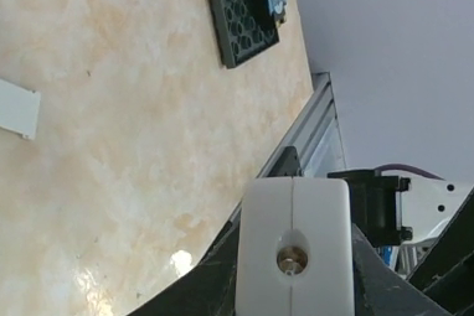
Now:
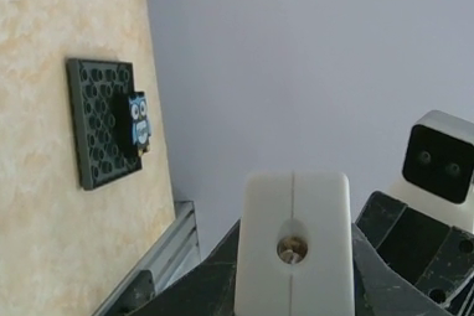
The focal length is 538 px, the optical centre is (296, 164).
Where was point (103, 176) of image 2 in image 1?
[243, 52]
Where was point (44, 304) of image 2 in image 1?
[202, 185]
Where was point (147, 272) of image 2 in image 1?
[291, 148]
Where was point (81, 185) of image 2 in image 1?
[223, 63]
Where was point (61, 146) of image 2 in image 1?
[200, 23]
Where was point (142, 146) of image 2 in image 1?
[278, 17]
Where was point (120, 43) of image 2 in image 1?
out of view
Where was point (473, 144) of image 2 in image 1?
moved
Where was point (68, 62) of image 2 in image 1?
out of view
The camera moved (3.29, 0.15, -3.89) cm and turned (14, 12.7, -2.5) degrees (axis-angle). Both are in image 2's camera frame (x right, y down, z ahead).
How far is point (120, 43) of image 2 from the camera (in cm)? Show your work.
Same point in image 1: out of view, so can't triangulate
Estimated depth: about 63.2 cm
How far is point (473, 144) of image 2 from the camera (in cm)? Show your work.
Same point in image 1: it moved, so can't triangulate
Estimated depth: about 28.9 cm
